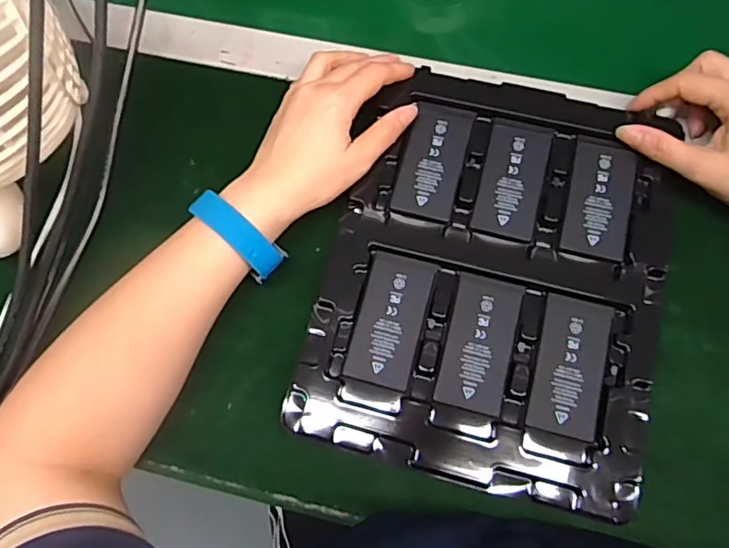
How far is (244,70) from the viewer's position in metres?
0.44

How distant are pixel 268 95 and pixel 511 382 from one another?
278 millimetres

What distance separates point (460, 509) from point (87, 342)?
0.24m

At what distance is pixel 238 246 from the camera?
1.157 feet

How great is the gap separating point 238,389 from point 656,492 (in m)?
0.28

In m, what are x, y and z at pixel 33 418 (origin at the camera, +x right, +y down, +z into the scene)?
(-0.180, 0.078, 0.309)

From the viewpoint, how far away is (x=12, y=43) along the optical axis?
29.4cm

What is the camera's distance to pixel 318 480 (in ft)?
1.19

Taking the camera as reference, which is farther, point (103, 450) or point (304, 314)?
point (304, 314)

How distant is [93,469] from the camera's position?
329mm

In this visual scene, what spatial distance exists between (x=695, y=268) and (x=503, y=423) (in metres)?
0.17

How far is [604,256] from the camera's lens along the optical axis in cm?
38.0

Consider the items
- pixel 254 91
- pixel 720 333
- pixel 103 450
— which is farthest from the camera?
pixel 254 91

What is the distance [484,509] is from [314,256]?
197 millimetres

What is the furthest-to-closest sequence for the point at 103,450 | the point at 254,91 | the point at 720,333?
the point at 254,91 > the point at 720,333 > the point at 103,450

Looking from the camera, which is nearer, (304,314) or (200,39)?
(304,314)

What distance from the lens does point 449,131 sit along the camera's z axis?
1.341ft

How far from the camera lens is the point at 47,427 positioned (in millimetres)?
310

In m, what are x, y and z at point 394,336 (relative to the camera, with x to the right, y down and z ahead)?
(0.020, 0.041, 0.372)

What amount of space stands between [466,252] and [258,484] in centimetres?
20.5

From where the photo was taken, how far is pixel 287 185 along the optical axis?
366 millimetres

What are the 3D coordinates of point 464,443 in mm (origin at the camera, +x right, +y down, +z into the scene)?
(62, 106, 354)

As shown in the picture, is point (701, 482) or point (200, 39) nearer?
point (701, 482)
